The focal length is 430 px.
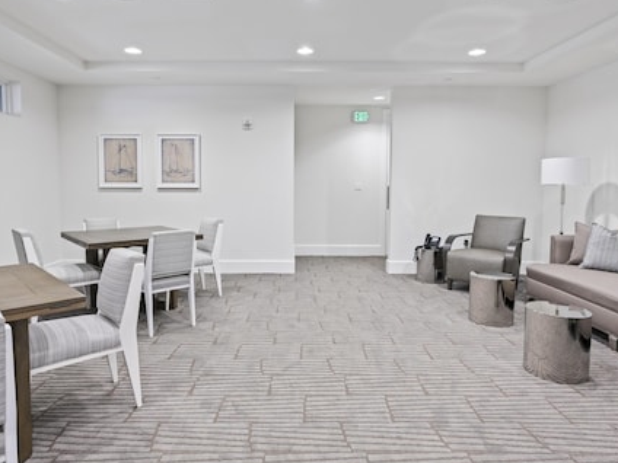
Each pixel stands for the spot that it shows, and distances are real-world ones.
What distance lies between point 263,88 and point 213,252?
2.53 meters

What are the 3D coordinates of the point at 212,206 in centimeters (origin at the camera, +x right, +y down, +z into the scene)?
(-137, -37, 601)

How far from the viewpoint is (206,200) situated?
19.7 ft

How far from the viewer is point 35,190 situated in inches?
206

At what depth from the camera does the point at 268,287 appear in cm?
533

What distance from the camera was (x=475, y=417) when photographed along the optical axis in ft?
8.19

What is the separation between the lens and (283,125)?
5935mm

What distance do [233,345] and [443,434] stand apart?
171cm

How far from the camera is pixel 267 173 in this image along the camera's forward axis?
19.7 feet

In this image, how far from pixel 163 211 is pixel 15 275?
368cm

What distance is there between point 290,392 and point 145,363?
1101mm

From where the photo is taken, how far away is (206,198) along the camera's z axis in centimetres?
600

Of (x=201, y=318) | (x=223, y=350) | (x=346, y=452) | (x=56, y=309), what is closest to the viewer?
(x=56, y=309)

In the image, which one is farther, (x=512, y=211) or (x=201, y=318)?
(x=512, y=211)

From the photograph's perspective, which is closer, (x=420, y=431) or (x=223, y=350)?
(x=420, y=431)

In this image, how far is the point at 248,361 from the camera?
3.15 metres

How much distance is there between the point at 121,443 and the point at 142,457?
0.58ft

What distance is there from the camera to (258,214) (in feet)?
20.0

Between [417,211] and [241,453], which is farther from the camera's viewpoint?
[417,211]

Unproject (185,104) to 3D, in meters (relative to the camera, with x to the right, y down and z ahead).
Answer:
(-1.71, -1.76, 5.83)

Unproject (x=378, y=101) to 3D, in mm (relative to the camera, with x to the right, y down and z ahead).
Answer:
(1102, -2116, 6981)

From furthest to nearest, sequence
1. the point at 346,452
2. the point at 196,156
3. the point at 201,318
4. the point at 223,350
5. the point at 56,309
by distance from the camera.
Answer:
the point at 196,156, the point at 201,318, the point at 223,350, the point at 346,452, the point at 56,309

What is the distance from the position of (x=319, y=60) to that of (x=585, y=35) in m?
2.64
